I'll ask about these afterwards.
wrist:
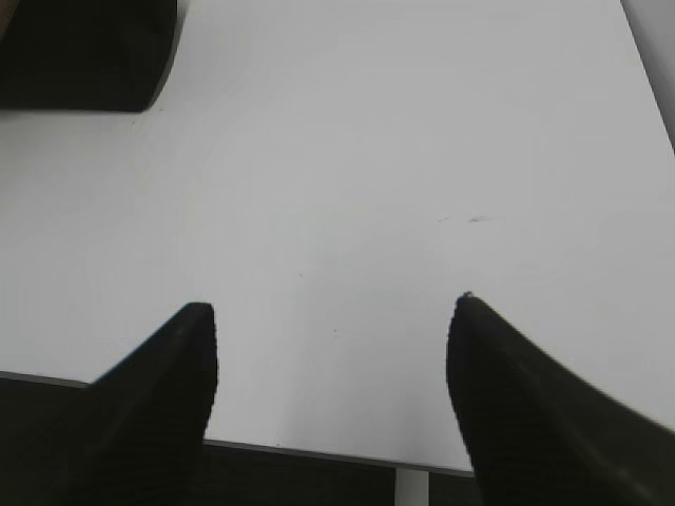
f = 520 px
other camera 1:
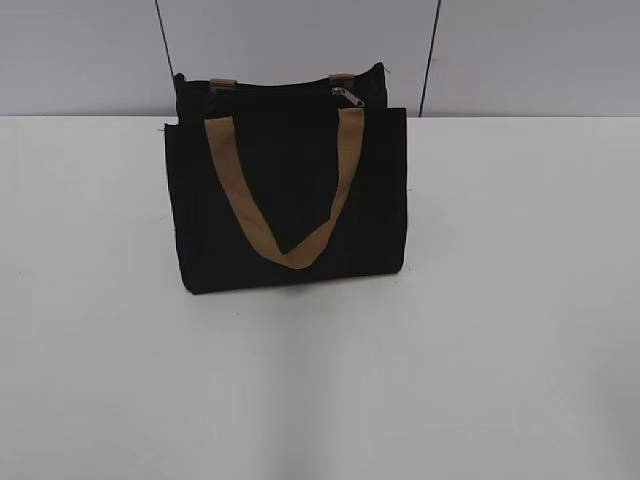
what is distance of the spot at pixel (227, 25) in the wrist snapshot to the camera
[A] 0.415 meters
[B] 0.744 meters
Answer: [A]
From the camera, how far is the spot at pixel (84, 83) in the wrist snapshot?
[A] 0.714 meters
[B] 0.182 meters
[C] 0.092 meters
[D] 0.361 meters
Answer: [D]
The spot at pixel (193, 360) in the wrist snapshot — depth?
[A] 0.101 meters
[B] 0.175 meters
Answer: [A]
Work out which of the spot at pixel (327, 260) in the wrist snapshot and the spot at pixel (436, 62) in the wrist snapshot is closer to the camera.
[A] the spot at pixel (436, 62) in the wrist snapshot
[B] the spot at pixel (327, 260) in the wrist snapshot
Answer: [B]
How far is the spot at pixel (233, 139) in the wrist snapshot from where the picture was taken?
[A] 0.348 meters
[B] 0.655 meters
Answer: [A]
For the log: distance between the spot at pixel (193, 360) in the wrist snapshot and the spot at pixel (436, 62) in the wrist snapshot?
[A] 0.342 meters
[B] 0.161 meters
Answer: [A]
